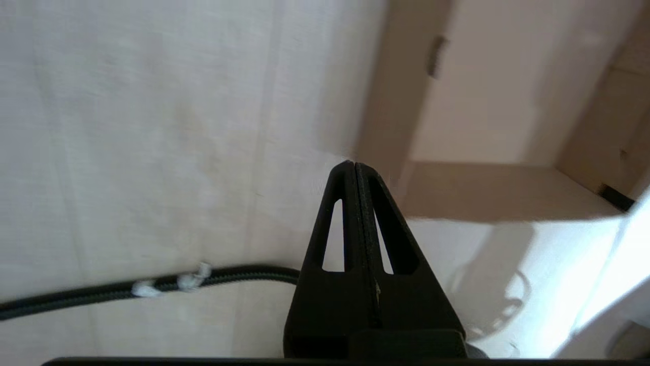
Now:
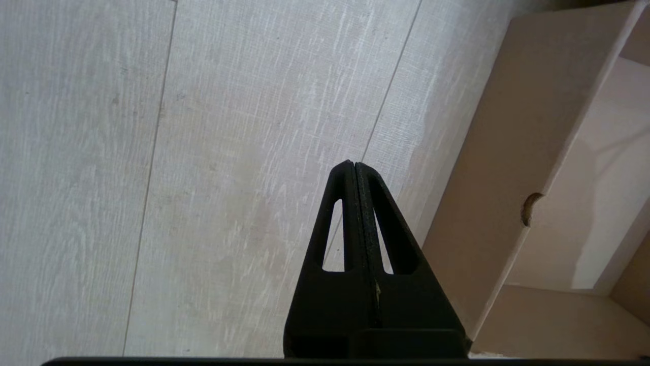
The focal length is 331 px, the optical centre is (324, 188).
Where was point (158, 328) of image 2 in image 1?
[109, 238]
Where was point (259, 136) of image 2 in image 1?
[157, 21]
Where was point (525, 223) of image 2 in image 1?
[431, 76]
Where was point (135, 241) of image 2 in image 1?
[55, 152]
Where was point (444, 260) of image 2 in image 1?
[372, 138]
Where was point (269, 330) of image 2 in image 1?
[221, 230]
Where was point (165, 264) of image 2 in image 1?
[96, 173]
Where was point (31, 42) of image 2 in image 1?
out of view
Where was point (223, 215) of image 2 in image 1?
[142, 116]
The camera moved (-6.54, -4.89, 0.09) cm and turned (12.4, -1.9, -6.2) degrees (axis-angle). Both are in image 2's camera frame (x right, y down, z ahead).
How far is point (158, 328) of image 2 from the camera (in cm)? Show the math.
Same point in image 1: (109, 238)
Lens distortion: small
Without the rotation = (109, 238) rotated by (-12.4, 1.9, 6.2) degrees = (106, 289)
Parallax in x = 106 - 158 = -52 px
Pixels from centre = 106 - 324 = -218 px
Depth = (focal length * move right - pixels from centre * move ahead) / parallax = (331 * (-6.54) - (-218) * 0.09) / (-52) = (-2164.74 - (-19.62)) / (-52) = -2145.12 / (-52) = 41.3 cm
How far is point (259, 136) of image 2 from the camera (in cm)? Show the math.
Same point in image 1: (157, 21)
Lens distortion: small
Without the rotation = (157, 21) rotated by (-12.4, 1.9, 6.2) degrees = (197, 90)
Parallax in x = 197 - 259 = -62 px
Pixels from centre = 197 - 324 = -127 px
Depth = (focal length * move right - pixels from centre * move ahead) / parallax = (331 * (-6.54) - (-127) * 0.09) / (-62) = (-2164.74 - (-11.43)) / (-62) = -2153.31 / (-62) = 34.7 cm
